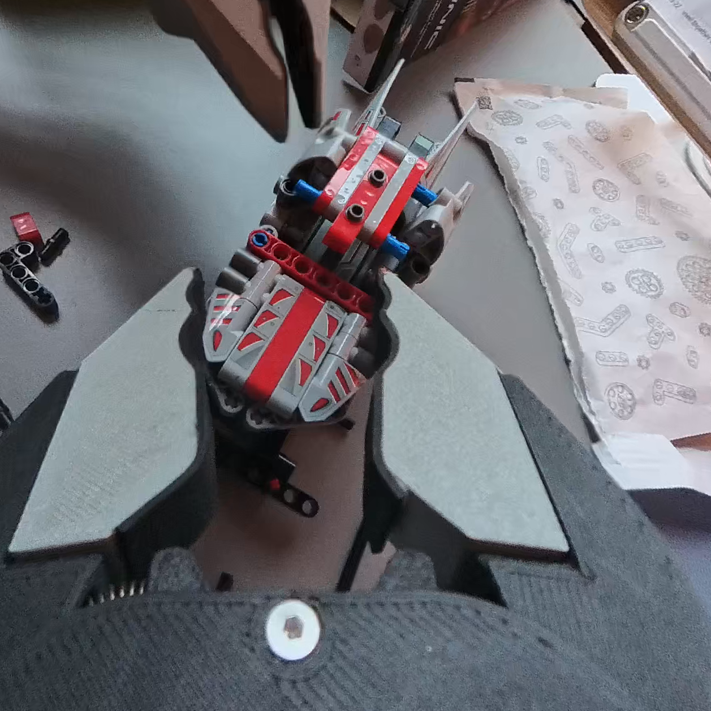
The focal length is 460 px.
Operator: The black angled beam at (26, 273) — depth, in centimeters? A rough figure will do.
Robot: Close to 17 cm.
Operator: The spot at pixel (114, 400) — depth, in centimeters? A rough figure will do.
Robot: Close to 8 cm.
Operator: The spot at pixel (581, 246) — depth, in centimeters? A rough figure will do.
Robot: Close to 29 cm.
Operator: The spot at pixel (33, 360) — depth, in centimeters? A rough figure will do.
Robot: Close to 17 cm.
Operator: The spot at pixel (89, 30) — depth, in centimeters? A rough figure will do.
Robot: Close to 23 cm.
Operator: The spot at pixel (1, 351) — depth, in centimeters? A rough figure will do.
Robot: Close to 16 cm.
